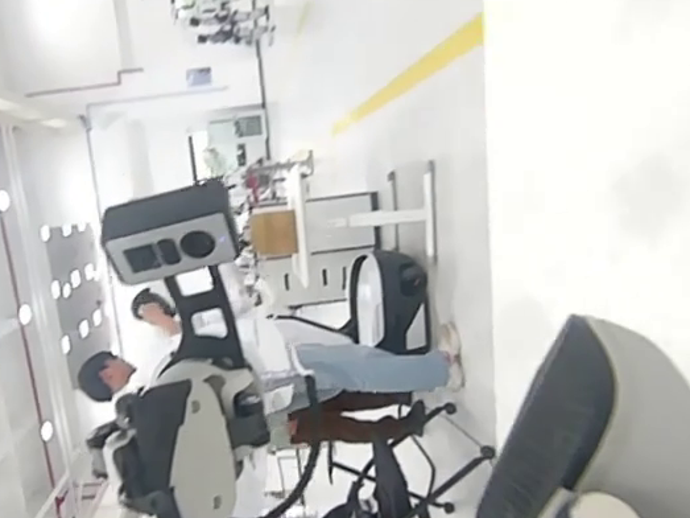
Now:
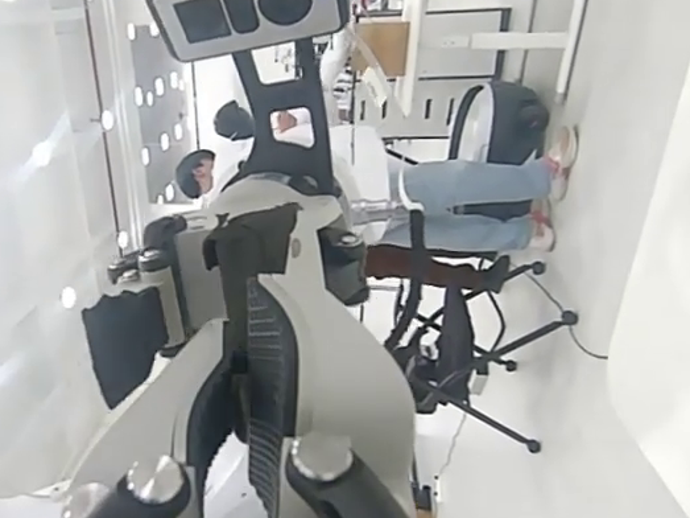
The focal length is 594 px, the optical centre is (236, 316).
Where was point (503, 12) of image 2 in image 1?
[371, 195]
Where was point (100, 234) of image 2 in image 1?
[22, 427]
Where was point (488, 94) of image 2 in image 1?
[373, 261]
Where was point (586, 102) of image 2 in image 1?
[454, 261]
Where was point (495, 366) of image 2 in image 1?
[434, 510]
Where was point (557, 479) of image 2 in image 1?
out of view
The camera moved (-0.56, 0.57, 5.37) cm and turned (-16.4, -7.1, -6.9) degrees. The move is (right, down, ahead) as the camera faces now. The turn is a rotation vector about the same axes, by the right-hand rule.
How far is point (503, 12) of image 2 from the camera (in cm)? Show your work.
Same point in image 1: (371, 195)
Lens distortion: small
Without the rotation = (371, 195) rotated by (16.4, 7.1, 6.9) degrees = (498, 18)
Shift in y = 18 − 12 = 6 px, too small to triangulate
Depth by eye ≈ 313.6 cm
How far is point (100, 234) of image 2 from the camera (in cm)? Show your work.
Same point in image 1: (22, 427)
Lens distortion: small
Without the rotation = (22, 427) rotated by (16.4, 7.1, 6.9) degrees = (102, 234)
Shift in x = 102 − 100 = 2 px, too small to triangulate
Depth by eye ≈ 657.6 cm
